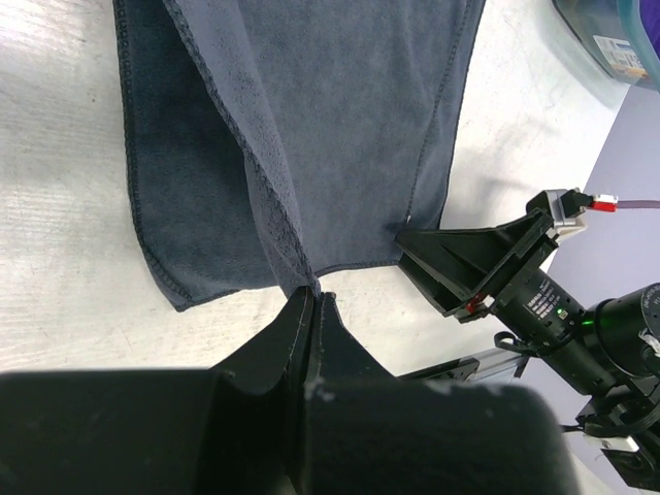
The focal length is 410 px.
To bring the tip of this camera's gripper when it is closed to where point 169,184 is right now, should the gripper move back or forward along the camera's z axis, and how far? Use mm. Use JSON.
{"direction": "forward", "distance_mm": 86}

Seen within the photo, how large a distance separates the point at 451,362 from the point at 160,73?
526 millimetres

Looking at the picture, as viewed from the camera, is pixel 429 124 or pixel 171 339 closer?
pixel 171 339

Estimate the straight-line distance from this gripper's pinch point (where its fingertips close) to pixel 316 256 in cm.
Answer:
17.6

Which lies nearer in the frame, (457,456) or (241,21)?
(457,456)

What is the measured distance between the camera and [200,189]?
247 millimetres

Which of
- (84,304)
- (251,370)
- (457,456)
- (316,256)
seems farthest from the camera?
(316,256)

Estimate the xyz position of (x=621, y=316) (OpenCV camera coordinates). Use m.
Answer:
(0.211, 0.046, 0.288)

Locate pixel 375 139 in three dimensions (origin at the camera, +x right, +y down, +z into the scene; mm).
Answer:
(38, -89, 320)

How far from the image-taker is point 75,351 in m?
0.243

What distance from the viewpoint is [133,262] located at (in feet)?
0.800

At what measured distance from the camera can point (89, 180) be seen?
212mm

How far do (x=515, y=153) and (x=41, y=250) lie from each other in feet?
1.531

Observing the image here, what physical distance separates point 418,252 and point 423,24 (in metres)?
0.180

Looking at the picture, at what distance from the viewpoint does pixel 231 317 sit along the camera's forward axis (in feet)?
1.007

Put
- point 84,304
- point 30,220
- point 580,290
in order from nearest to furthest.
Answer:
point 30,220 < point 84,304 < point 580,290

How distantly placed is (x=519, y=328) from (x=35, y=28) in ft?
1.227

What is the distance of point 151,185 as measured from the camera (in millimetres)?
230

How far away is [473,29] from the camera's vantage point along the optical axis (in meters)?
0.347

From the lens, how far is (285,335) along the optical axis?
0.320ft

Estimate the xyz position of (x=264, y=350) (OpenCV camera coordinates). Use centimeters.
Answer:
(-1.4, 2.1, 8.9)

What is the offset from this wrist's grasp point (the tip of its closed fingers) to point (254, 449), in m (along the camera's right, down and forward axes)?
(-0.005, 0.009, -0.095)

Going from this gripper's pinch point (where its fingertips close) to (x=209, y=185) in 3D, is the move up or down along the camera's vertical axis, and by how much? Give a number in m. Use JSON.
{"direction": "up", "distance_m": 0.058}

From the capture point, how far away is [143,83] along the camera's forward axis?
207 millimetres

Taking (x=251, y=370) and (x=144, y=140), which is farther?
(x=144, y=140)

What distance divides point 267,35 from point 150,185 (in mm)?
110

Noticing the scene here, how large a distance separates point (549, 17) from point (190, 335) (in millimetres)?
458
